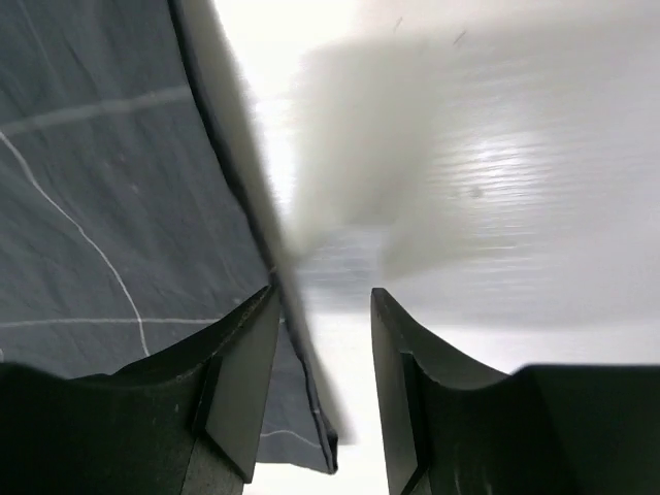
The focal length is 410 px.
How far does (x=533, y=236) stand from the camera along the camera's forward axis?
0.455 ft

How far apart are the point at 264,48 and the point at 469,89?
0.191ft

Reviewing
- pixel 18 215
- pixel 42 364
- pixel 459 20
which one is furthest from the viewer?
pixel 42 364

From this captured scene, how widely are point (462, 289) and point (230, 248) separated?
0.090 m

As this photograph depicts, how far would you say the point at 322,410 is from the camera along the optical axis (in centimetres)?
21.6

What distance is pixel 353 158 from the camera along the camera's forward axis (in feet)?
0.422

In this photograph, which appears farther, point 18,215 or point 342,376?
point 342,376

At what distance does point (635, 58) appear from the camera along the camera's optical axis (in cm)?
10.3

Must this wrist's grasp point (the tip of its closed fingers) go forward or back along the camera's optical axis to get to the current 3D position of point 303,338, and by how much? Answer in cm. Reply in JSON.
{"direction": "forward", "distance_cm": 3.5}

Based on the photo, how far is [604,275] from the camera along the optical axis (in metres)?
0.145

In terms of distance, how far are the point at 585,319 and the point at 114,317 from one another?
204 mm

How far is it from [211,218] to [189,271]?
0.104 feet

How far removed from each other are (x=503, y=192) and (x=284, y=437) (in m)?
0.173

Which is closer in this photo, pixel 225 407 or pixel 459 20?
pixel 225 407

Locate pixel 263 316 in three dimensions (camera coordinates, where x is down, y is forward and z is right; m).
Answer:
(0.021, 0.117, -0.022)

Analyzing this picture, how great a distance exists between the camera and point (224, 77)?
0.384 ft

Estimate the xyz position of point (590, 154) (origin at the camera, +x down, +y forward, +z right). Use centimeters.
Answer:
(-2.7, 11.9, 7.5)

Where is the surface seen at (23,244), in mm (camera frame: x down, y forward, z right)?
(0, 165, -130)

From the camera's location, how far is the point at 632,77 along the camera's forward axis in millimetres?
106

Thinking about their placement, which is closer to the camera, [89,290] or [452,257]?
[452,257]

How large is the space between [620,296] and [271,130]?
140mm

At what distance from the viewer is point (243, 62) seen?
11.4 cm

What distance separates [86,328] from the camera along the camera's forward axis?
0.643 ft

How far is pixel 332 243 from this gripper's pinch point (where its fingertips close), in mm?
20

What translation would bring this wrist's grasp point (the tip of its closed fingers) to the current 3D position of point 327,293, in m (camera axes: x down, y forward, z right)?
(0.001, 0.017, 0.001)

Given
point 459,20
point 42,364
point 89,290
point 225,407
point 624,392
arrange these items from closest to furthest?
point 624,392
point 225,407
point 459,20
point 89,290
point 42,364

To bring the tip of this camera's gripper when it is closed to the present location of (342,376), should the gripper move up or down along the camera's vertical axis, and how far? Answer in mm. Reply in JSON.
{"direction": "down", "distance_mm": 46}
